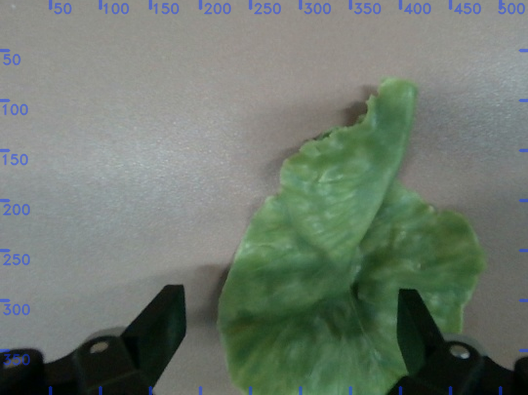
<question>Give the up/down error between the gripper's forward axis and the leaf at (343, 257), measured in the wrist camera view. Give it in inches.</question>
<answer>up: 0.9</answer>
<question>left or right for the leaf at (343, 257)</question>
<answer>right</answer>
